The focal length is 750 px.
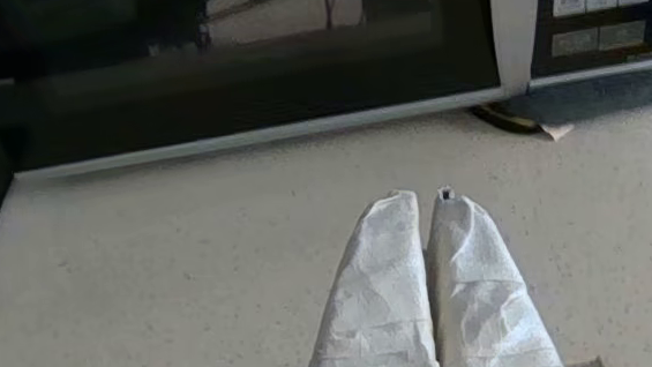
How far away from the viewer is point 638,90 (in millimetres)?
557

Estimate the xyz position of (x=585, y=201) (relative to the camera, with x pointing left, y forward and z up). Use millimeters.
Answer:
(-174, 496, -12)

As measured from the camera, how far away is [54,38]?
19.93 inches

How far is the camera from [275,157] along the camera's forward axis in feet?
1.925

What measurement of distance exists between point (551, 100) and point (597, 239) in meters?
0.129

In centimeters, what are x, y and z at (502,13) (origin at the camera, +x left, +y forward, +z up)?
(-11.8, 50.9, 11.3)

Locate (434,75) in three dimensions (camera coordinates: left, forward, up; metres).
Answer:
(-0.078, 0.544, 0.076)

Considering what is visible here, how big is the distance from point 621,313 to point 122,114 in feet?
1.181

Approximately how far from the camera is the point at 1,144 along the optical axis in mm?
550

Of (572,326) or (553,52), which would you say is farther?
(553,52)

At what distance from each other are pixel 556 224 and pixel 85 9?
33.5 cm

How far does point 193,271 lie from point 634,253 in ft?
0.930

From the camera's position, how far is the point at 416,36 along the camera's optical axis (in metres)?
0.527

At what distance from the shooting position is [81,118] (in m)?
0.541

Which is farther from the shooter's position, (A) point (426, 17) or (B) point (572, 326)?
(A) point (426, 17)

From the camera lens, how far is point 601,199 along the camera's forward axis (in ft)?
1.626

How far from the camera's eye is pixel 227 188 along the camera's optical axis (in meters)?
0.563

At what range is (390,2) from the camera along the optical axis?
511 millimetres

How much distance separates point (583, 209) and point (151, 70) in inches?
12.09

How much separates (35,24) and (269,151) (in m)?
0.189
